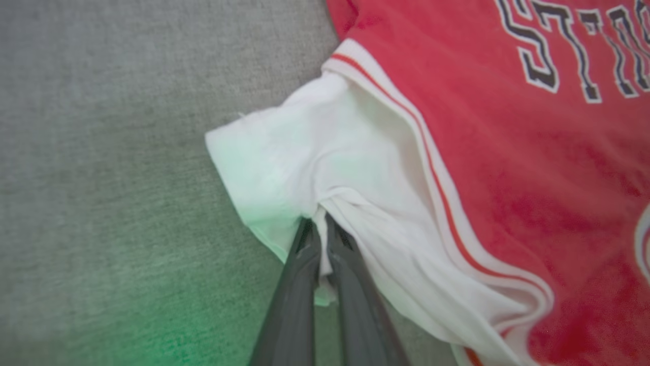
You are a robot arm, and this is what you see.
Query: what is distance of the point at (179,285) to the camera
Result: 3.2 inches
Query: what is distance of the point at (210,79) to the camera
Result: 3.7 inches
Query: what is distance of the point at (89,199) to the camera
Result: 3.2 inches
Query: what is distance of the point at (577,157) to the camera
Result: 4.9 inches
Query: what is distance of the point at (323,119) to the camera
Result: 3.9 inches
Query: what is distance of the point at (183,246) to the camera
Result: 3.3 inches
